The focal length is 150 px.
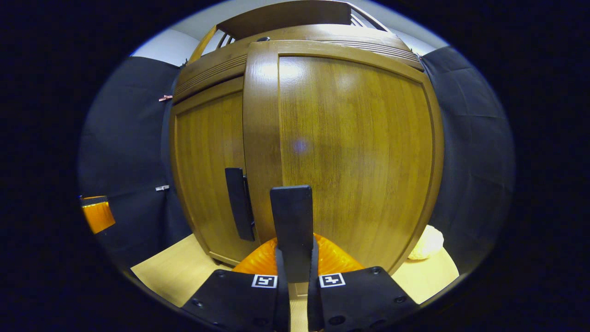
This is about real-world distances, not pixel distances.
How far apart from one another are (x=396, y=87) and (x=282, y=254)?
0.231 meters

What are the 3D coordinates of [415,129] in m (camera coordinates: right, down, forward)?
(0.139, -0.053, 0.125)

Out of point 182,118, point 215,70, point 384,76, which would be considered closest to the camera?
point 384,76

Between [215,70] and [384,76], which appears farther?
[215,70]

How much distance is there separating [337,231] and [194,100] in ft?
0.995

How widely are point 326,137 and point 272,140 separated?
0.173 feet

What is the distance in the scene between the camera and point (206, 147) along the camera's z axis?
191mm

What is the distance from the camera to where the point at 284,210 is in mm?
103

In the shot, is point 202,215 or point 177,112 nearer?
point 177,112

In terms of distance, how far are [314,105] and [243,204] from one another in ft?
0.462

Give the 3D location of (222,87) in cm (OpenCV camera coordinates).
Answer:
(-10.2, -13.0, 15.8)

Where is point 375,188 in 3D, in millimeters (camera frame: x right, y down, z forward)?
(88, 24, 146)

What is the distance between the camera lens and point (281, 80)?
131 millimetres

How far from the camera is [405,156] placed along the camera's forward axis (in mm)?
135

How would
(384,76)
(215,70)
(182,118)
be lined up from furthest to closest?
(182,118)
(215,70)
(384,76)

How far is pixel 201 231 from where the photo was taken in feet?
0.819

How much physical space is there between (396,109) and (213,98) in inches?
9.44

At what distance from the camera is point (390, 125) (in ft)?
0.429

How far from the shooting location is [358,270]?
2.60 inches

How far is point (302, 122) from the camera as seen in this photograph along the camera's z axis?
0.457ft

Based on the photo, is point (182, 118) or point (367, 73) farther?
point (182, 118)

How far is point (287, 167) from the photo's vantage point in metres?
0.149
